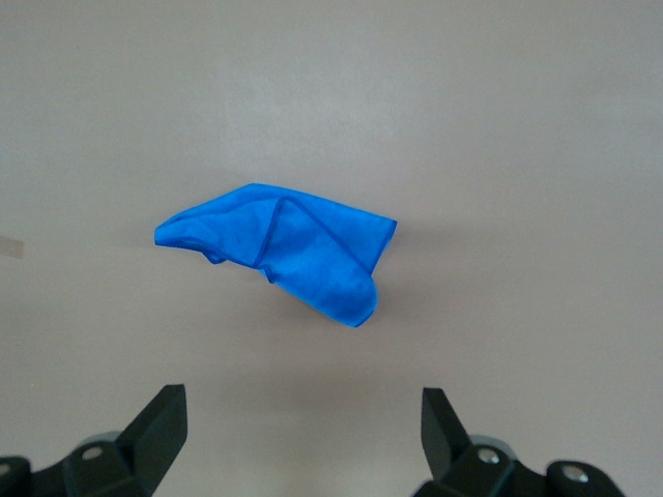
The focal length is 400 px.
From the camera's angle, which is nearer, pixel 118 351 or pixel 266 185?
pixel 266 185

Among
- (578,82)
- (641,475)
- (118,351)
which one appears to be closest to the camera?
(578,82)

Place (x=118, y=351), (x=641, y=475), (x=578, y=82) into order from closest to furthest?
(x=578, y=82) < (x=118, y=351) < (x=641, y=475)

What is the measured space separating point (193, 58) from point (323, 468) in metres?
0.570

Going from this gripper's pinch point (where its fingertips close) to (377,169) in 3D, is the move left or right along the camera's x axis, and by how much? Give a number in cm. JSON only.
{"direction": "right", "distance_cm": 6.4}

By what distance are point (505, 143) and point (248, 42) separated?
33.0 centimetres

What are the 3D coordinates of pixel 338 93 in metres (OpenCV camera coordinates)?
(0.005, -0.186, 0.476)

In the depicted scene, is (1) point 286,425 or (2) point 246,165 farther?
(1) point 286,425

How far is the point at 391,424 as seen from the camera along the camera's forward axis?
0.561m

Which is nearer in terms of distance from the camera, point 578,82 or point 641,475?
point 578,82

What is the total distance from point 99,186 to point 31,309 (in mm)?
191

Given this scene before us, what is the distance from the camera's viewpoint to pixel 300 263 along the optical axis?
20.08 inches

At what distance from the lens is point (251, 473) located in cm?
57.4

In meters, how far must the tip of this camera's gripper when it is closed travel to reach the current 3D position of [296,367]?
0.394

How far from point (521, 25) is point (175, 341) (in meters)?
0.582

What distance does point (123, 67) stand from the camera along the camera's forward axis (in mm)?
465

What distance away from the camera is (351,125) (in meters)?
0.483

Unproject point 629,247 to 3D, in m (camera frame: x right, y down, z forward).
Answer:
(0.385, -0.003, 0.518)

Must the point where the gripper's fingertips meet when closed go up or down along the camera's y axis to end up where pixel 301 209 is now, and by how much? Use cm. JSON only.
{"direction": "up", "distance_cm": 11.0}

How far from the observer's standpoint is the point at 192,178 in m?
0.493

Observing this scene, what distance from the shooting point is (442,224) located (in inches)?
20.01

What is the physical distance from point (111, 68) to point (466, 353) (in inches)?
22.44

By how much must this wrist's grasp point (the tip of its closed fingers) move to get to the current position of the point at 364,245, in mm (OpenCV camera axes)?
(48, -65, 340)

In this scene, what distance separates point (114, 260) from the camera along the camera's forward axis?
51.1cm

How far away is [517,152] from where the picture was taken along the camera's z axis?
49.2cm

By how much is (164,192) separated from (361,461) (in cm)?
45.7

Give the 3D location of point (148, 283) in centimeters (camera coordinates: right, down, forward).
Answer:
(-24.1, 4.3, 51.8)
